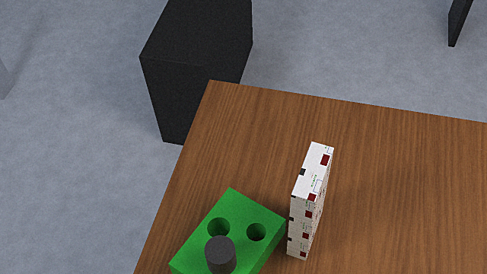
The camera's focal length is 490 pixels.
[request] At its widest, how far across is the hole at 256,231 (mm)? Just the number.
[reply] 38
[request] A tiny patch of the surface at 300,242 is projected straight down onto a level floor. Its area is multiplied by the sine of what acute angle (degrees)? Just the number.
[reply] 0
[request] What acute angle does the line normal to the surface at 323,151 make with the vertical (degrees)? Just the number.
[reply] 0
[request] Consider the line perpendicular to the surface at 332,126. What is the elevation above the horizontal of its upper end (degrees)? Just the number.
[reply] 90
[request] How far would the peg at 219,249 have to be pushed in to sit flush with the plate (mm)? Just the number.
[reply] 56
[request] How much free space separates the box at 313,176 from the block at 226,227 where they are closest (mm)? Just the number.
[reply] 17
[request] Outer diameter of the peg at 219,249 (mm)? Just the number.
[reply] 54
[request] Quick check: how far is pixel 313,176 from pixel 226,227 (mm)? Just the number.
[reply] 261
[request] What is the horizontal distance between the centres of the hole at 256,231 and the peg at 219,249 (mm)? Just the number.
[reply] 87
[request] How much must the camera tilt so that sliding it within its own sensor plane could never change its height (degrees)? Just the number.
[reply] 37
